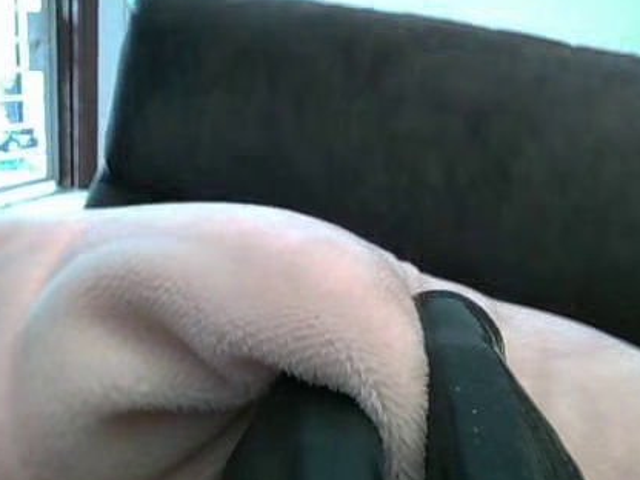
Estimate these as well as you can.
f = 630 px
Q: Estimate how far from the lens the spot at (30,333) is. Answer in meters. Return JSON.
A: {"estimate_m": 0.076}
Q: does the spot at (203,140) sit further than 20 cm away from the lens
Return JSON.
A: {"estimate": true}
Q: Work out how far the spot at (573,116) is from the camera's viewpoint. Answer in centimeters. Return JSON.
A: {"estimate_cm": 44.3}
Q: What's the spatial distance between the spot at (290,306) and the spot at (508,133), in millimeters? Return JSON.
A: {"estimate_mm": 419}
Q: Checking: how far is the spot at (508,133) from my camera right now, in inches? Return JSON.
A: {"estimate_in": 17.7}
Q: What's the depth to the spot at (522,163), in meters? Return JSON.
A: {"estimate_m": 0.447}
